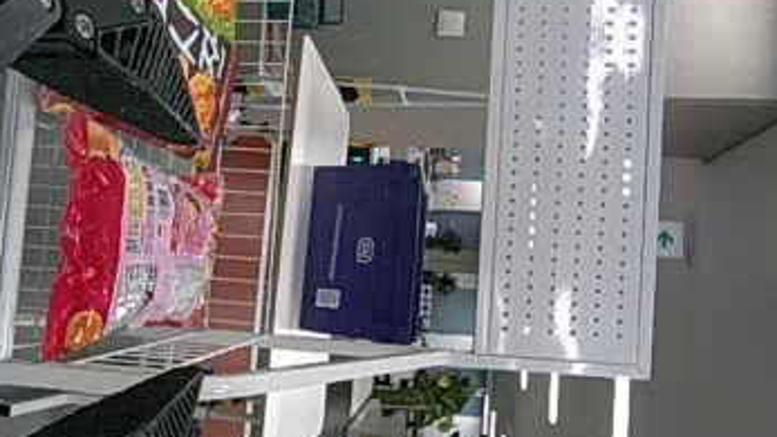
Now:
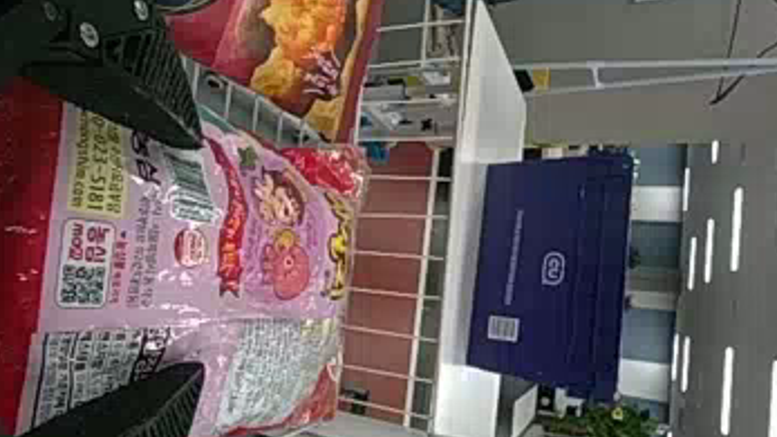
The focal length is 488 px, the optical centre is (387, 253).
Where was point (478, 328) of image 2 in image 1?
[308, 298]
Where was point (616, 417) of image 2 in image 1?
[442, 385]
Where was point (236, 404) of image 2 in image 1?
[173, 304]
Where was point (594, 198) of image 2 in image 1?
[394, 196]
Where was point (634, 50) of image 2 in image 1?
[437, 75]
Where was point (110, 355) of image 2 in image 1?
[135, 271]
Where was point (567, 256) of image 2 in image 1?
[375, 241]
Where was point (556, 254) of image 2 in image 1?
[367, 238]
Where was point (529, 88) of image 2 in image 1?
[354, 99]
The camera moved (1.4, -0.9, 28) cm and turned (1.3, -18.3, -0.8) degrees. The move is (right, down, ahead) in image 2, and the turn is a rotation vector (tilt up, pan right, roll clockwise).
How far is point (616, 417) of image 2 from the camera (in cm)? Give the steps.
In image 1: (442, 385)
Lens distortion: small
With the camera's turn undone = (442, 385) rotated by (-1.3, 18.3, 0.8) degrees = (611, 412)
Shift in x = 611 - 616 = -5 px, too small to triangulate
Estimated depth: about 769.7 cm
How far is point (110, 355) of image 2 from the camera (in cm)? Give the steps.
In image 1: (135, 271)
Lens distortion: small
With the camera's turn undone = (135, 271) rotated by (-1.3, 18.3, 0.8) degrees = (309, 278)
Shift in x = 309 - 110 = 199 px
Pixels from centre = 309 - 387 = -78 px
Depth = (focal length * move right - pixels from centre * move ahead) / shift = (488 * 1.4 - (-78) * 28) / 199 = (683.2 - (-2184)) / 199 = 2867.2 / 199 = 14.4 cm
